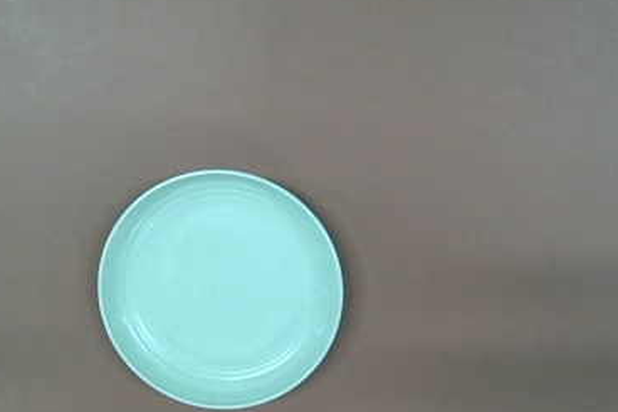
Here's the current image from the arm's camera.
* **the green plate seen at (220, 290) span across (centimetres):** 20.0
